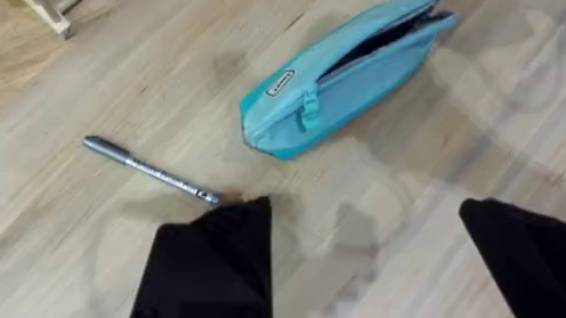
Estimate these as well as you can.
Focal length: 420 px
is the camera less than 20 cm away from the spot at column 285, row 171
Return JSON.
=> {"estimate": false}
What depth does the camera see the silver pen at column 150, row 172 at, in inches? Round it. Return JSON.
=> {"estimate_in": 16}
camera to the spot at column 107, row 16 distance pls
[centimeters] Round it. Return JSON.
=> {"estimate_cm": 43}
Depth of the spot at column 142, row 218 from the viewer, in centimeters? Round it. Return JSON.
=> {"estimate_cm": 40}
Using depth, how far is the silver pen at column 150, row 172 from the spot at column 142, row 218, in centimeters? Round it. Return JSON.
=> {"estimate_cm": 4}
